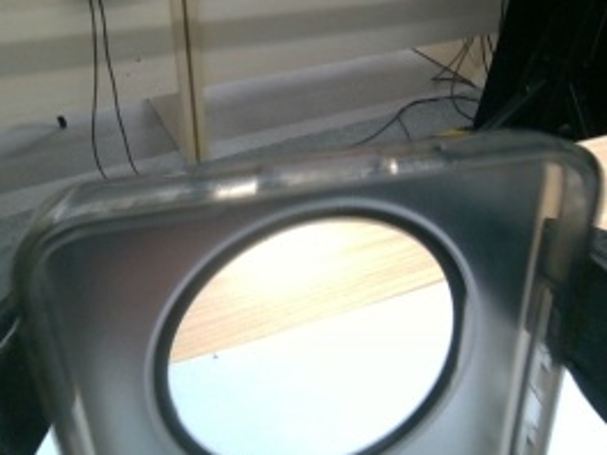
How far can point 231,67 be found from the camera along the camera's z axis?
1.391 meters

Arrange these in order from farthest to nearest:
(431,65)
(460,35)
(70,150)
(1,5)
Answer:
1. (431,65)
2. (460,35)
3. (70,150)
4. (1,5)

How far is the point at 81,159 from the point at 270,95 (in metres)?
0.721

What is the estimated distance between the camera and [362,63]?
2.115m

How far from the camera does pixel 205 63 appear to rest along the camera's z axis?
1.342 metres

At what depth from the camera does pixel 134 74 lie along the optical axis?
4.030 feet

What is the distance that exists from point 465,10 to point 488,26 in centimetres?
15.5

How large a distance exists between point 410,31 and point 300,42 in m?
0.420

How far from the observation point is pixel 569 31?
1.299 metres

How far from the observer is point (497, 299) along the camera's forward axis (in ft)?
0.259

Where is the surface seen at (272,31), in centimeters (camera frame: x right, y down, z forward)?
(-8.9, -55.7, 138.7)

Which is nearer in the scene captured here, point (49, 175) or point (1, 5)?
point (1, 5)

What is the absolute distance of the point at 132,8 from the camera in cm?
113.0

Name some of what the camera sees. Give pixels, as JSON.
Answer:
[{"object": "clear phone case", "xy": [318, 315]}]

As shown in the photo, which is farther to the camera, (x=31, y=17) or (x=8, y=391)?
(x=31, y=17)

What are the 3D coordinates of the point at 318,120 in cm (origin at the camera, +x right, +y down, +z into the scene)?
(4.9, -37.7, 175.0)

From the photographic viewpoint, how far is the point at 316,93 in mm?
1896

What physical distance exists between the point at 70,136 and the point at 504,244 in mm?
1814
